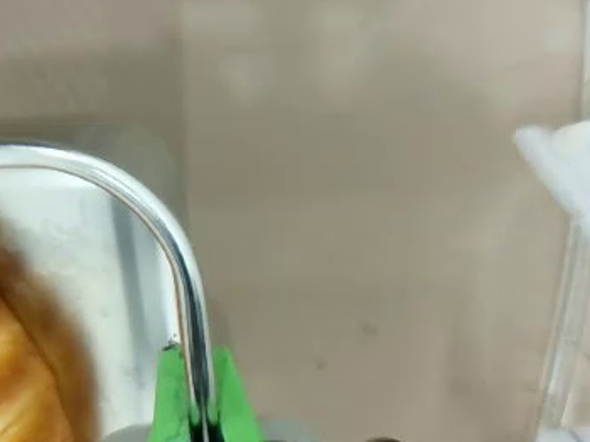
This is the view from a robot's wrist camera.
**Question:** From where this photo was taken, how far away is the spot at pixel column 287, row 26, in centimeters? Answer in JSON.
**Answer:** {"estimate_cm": 22.4}

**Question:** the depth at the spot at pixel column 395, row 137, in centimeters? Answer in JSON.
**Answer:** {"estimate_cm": 23.6}

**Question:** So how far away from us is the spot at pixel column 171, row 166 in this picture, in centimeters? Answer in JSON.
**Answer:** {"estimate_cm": 23.5}

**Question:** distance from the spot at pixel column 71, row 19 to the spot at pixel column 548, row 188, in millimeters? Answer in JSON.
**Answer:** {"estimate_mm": 203}

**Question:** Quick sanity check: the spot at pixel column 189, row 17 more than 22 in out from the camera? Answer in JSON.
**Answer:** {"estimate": false}

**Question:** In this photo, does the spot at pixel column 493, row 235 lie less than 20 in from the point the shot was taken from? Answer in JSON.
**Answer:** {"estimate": true}

